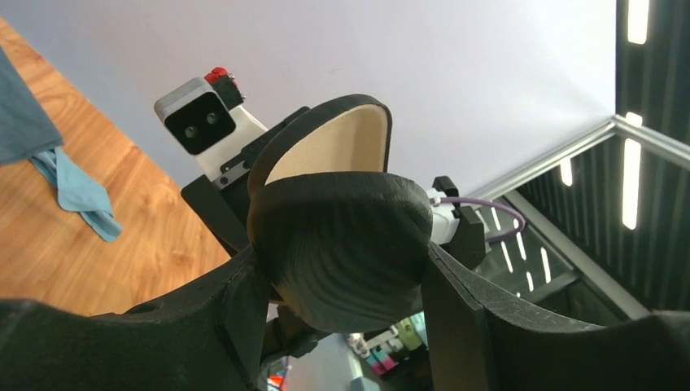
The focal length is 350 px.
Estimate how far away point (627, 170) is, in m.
3.131
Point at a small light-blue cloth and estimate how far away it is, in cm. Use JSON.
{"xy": [82, 195], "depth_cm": 41.1}
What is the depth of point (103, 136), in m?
0.518
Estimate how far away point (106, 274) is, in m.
0.402
